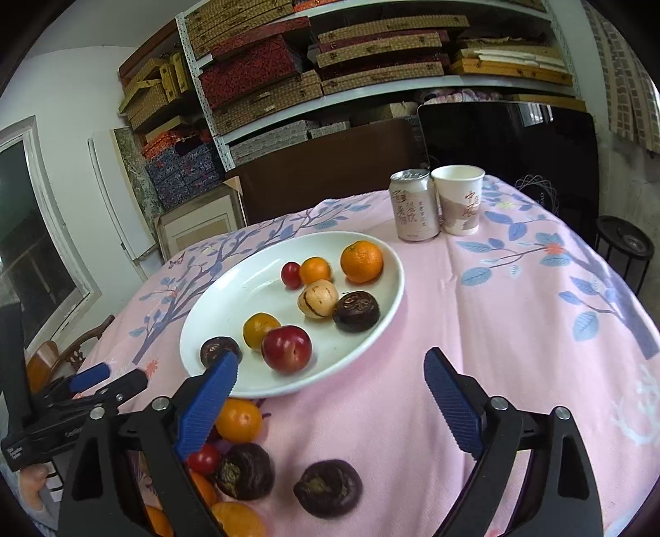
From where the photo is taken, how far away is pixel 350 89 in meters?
0.84

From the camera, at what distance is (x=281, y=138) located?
103.5 cm

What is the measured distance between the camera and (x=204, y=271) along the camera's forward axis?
453mm

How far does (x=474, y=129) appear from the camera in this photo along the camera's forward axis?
74.5cm

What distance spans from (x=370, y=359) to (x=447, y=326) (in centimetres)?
7.4

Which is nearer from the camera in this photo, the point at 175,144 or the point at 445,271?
the point at 445,271

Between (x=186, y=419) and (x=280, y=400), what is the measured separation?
0.14 m

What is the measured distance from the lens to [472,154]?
804 mm

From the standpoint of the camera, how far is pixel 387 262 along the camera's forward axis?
0.27m

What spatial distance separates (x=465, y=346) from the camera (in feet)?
0.59

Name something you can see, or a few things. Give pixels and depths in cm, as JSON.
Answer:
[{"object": "can", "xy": [414, 206], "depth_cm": 30.3}, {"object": "dark fruit", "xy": [327, 487], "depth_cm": 11.1}, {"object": "white plate", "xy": [215, 298], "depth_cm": 31.8}, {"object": "paper cup", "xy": [460, 200], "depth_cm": 27.7}]

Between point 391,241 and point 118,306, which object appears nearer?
point 391,241

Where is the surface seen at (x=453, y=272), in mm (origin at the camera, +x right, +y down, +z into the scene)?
(134, -10, 257)

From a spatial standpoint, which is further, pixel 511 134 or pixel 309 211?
pixel 511 134

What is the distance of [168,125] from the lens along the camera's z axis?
108.1 centimetres

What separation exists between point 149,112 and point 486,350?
1.76 meters

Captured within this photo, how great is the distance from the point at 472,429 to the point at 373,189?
1084 mm

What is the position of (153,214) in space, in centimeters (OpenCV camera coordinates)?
(-112.7, -42.6, 128.2)
